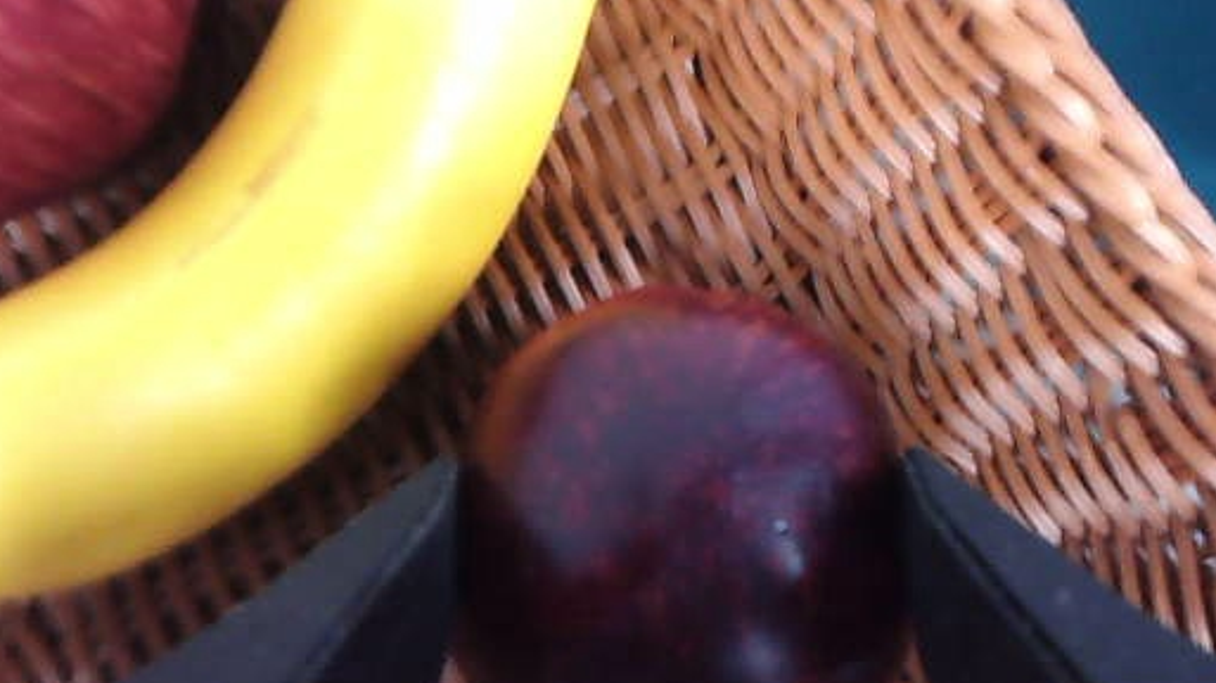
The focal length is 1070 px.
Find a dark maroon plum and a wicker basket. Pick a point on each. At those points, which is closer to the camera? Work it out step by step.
Dark maroon plum: pixel (679, 537), depth ~ 10.8 cm
Wicker basket: pixel (975, 181), depth ~ 15.3 cm
Depths: 10.8 < 15.3
Closer to the camera: dark maroon plum
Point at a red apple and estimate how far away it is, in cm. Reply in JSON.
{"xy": [27, 13], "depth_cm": 13.1}
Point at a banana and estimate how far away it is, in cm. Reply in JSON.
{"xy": [361, 110], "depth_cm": 14.6}
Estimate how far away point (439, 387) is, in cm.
17.6
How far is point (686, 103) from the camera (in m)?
0.191
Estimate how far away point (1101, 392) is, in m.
0.145
